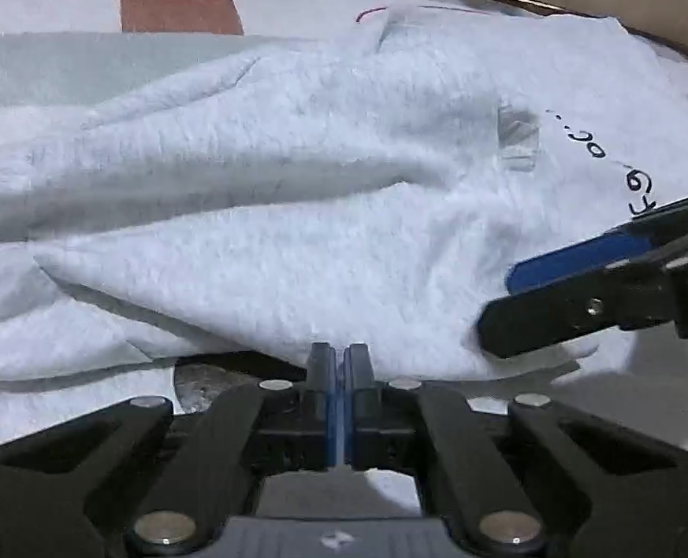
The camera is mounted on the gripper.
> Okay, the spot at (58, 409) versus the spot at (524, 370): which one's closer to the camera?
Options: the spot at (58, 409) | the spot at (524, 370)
the spot at (58, 409)
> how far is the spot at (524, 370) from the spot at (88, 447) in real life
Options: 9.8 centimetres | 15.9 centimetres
15.9 centimetres
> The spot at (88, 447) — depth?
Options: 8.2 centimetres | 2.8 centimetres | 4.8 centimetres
8.2 centimetres
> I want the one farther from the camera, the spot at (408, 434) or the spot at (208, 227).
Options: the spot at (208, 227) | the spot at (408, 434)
the spot at (208, 227)
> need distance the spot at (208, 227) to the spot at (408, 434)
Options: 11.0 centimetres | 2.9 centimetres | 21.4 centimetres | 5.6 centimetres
11.0 centimetres
